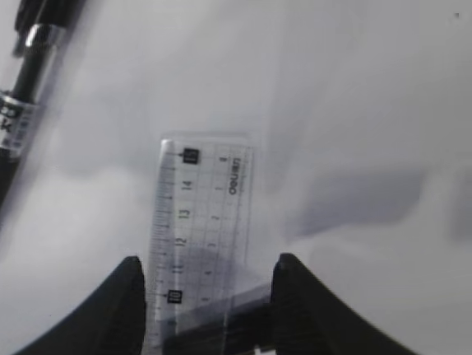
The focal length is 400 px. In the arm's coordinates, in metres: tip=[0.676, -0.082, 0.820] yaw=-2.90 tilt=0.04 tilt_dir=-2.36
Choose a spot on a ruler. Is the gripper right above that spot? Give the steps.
Ruler: at (201, 224)
Going straight down, the gripper lands at: (203, 226)
Error right in the image ≈ -0.001 m
Error up in the image ≈ 0.000 m
Image right, in the arm's axes = (cos(yaw), sin(yaw)) = (cos(-2.90), sin(-2.90)) = (-0.971, -0.239)
Image up, in the arm's axes = (-sin(yaw), cos(yaw)) = (0.239, -0.971)
Move = error right × image right + error up × image up = -0.001 × (-0.971, -0.239) + 0.000 × (0.239, -0.971) = (0.001, 0.000) m
New position = tip + move = (0.676, -0.082) + (0.001, 0.000) = (0.677, -0.082) m
Length of the move = √(0.001² + 0.000²) = 0.001 m
Lined up (within 0.02 m)? 0.001 < 0.02, so yes
